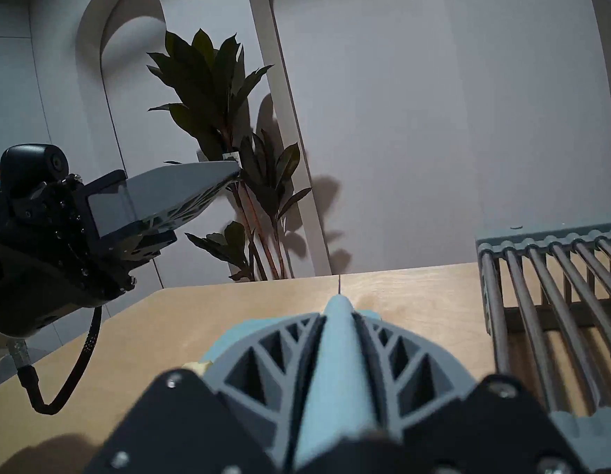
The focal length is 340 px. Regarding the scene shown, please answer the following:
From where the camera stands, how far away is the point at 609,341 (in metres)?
0.121

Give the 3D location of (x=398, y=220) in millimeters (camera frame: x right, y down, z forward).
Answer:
(444, -75, 1600)

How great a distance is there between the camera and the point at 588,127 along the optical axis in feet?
3.298

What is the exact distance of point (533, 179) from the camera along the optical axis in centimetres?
114.0

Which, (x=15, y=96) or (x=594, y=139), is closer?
(x=594, y=139)

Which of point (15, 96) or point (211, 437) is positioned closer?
point (211, 437)

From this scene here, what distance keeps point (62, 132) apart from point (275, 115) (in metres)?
1.615

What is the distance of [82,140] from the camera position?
2.062 meters

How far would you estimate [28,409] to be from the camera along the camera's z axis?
34.5 cm

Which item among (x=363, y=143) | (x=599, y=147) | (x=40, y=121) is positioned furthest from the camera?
(x=40, y=121)

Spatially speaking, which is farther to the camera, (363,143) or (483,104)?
(363,143)

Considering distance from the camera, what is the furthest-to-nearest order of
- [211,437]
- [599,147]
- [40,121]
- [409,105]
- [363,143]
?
1. [40,121]
2. [363,143]
3. [409,105]
4. [599,147]
5. [211,437]

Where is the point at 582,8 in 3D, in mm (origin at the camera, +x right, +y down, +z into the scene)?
(945, -788, 896)

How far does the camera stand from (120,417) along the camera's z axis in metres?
0.303

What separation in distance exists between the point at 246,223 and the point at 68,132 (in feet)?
4.915

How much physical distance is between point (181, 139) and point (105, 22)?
97.9 centimetres

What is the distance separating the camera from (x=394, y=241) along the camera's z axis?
164.2 centimetres

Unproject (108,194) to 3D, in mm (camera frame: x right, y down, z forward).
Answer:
(-109, -22, 185)

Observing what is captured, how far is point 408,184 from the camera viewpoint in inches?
60.18

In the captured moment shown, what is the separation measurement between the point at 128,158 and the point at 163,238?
231.0 centimetres

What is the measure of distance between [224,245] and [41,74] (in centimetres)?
191.6

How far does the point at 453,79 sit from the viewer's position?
1313 millimetres

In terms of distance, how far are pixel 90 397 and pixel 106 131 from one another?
2.234 meters
